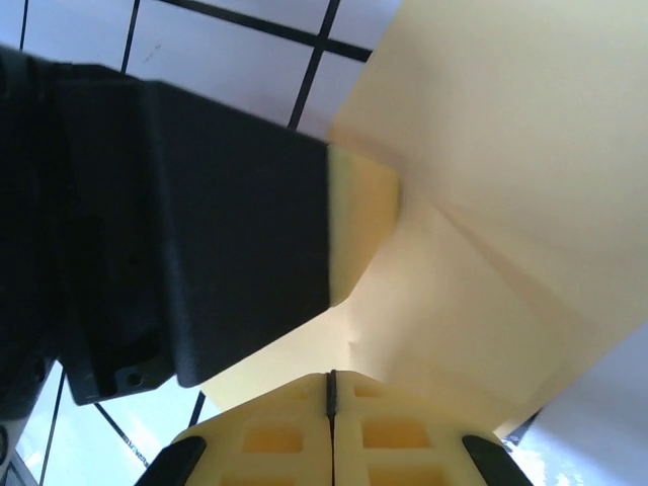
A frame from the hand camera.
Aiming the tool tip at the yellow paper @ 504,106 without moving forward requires 2 inches right and 2 inches up.
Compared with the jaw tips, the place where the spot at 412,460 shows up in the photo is lower.
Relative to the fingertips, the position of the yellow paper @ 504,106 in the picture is higher.
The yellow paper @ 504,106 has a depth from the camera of 4 inches.
